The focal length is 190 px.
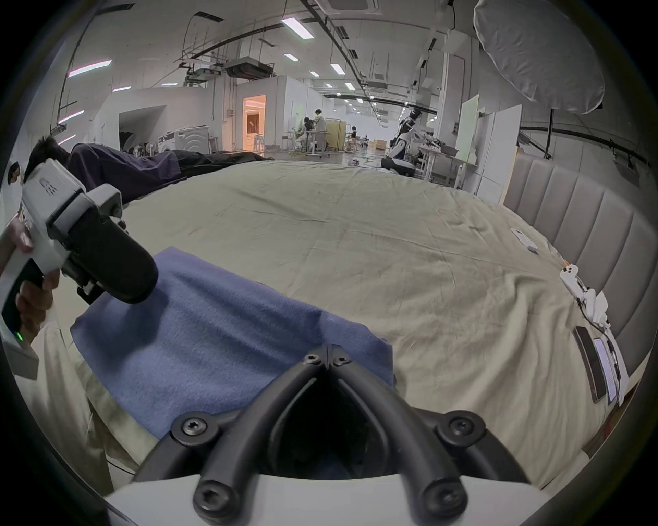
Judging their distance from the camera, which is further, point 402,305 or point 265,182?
point 265,182

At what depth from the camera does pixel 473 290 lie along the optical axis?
21.8cm

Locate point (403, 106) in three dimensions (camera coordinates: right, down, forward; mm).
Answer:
(2572, -5454, 5010)

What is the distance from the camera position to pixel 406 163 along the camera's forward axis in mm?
3387

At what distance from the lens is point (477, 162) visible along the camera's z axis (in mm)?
2587

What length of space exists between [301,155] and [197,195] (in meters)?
5.563

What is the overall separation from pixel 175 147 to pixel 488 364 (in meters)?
2.970

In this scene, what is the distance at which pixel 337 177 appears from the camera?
2.105 feet

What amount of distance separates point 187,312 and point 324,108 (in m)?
7.974

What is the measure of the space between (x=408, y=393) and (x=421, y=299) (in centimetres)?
10.9

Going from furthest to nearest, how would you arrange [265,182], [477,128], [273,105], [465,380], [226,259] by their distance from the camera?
[273,105]
[477,128]
[265,182]
[226,259]
[465,380]

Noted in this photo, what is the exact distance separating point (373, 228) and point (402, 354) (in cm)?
23.1

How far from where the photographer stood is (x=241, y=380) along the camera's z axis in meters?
0.117

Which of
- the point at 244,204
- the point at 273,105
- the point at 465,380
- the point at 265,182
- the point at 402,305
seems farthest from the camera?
the point at 273,105

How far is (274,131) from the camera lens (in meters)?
5.823

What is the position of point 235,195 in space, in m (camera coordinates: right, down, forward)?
(-0.228, -0.164, 0.420)

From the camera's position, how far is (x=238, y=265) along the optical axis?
217 mm

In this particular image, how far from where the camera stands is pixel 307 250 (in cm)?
25.6

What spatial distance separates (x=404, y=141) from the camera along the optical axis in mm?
3154

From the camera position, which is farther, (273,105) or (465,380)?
(273,105)

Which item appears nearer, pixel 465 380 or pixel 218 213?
pixel 465 380

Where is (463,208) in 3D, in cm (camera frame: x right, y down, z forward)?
(46.8, -19.2, 55.5)

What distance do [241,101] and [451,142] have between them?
736.5cm
